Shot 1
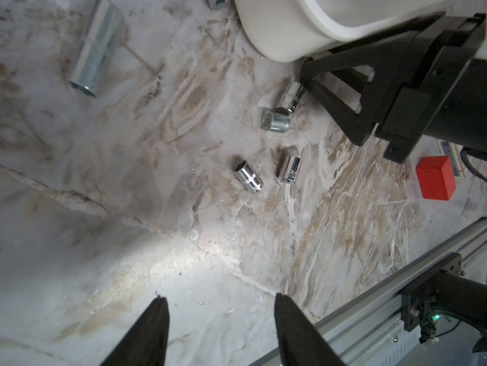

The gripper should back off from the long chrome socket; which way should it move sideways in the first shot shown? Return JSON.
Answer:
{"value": "right"}
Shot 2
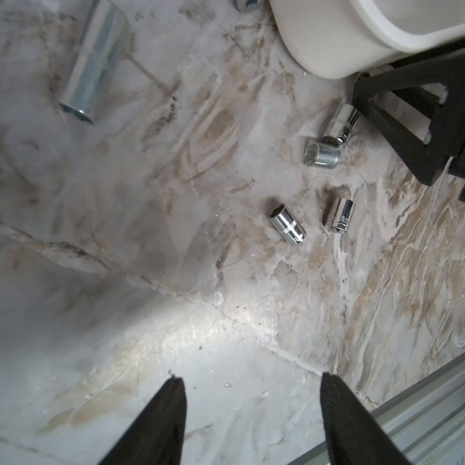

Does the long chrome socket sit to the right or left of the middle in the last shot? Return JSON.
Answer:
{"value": "left"}
